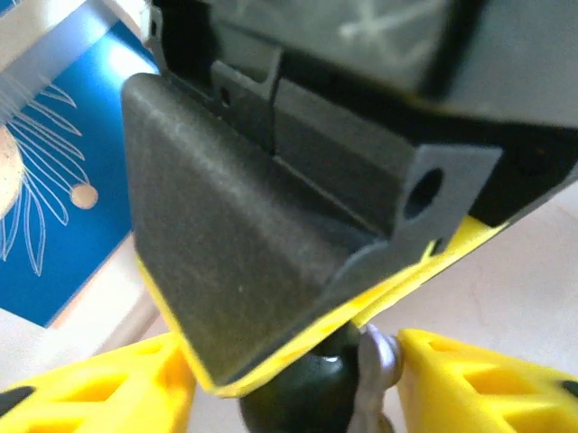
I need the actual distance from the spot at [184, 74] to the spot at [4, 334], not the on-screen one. 62.4 cm
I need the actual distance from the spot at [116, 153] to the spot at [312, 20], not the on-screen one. 57.8 cm
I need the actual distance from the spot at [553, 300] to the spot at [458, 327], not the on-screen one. 7.2 cm
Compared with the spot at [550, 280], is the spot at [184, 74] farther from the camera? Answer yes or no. no
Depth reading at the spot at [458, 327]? 29.7 cm
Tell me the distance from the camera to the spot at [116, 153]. 54.1 cm
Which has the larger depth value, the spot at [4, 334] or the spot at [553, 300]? the spot at [4, 334]
